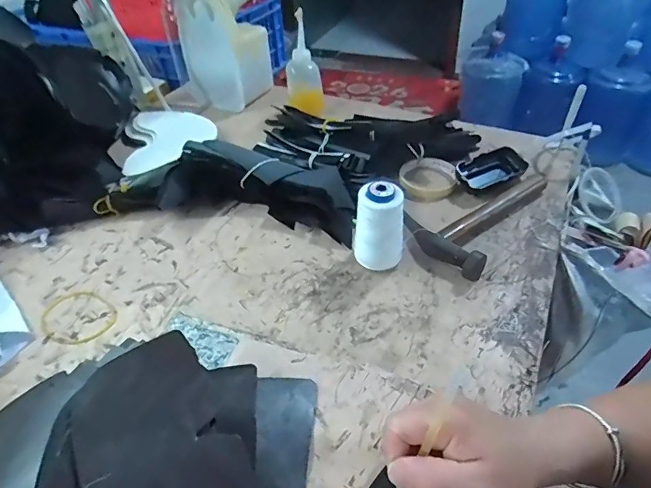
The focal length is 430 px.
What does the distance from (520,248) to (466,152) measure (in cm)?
19.8

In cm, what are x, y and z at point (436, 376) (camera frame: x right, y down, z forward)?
(10.6, 12.6, 39.9)

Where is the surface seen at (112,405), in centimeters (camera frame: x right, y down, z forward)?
(-14.9, 11.4, 31.1)

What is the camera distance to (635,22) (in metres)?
1.317

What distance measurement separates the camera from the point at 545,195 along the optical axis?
57.0cm

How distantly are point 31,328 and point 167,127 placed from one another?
1.241 ft

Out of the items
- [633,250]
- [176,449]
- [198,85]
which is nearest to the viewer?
[176,449]

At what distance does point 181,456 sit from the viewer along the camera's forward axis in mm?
301

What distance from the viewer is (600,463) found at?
283 millimetres

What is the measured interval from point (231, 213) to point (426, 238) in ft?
0.878

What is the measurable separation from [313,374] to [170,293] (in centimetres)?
21.1

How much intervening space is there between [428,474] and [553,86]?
182.7cm

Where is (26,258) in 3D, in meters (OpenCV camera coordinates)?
(-0.365, 0.018, 0.548)

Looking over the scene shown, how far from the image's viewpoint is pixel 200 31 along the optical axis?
2.435ft

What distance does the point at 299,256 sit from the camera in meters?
0.533

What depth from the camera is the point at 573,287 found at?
53.0 cm

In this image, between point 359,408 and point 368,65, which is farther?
point 368,65

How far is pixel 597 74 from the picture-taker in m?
1.556

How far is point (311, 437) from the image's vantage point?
13.72 inches

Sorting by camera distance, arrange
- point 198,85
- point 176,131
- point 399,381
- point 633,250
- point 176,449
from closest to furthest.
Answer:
point 176,449 < point 399,381 < point 633,250 < point 176,131 < point 198,85

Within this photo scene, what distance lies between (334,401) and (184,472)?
0.128 m

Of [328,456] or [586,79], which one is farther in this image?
[586,79]

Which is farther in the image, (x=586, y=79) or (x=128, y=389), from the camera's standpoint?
(x=586, y=79)
